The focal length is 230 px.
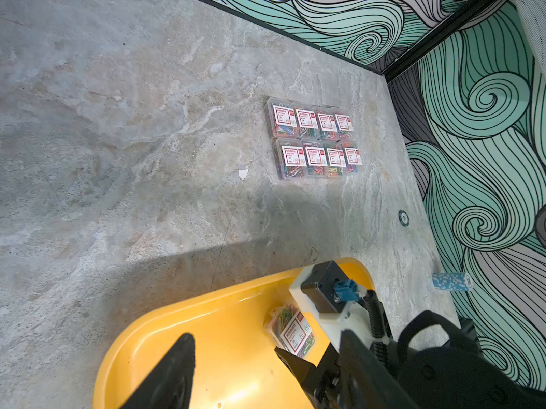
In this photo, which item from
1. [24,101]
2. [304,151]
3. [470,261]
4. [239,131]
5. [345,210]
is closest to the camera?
[24,101]

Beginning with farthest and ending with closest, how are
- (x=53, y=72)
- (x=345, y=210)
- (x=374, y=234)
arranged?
1. (x=374, y=234)
2. (x=345, y=210)
3. (x=53, y=72)

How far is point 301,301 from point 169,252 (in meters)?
0.171

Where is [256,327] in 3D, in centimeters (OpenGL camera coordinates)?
(-2.3, -15.5, -30.6)

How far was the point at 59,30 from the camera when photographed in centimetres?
27.7

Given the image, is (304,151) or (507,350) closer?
(304,151)

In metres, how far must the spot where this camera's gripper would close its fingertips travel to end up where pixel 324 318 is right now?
0.116

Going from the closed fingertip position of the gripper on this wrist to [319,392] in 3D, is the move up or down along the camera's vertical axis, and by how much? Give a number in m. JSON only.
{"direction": "down", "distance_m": 0.107}

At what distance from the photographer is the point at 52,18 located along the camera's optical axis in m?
0.276

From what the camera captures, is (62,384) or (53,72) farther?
(53,72)

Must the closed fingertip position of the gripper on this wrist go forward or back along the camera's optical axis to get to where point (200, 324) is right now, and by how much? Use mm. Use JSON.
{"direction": "forward", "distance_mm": 178}

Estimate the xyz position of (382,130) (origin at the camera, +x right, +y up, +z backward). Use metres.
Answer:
(0.291, 0.186, -0.626)

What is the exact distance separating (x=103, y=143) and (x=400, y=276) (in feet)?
1.906

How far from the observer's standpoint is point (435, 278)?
574mm

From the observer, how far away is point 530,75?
0.520m

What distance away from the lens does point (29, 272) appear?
0.211 meters

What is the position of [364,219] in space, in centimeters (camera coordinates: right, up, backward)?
(19.4, -3.0, -49.2)

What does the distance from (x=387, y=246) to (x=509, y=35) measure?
0.524 meters

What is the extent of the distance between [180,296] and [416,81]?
0.813 meters

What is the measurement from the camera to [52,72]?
26.1 cm

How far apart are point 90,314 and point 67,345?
0.028 meters

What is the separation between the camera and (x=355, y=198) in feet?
1.608

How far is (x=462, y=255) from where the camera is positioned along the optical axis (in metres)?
0.640

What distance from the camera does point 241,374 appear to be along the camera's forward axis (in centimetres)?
28.1

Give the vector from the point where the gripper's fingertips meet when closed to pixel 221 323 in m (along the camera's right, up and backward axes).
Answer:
(-0.063, -0.088, -0.191)

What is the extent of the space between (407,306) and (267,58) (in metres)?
0.564
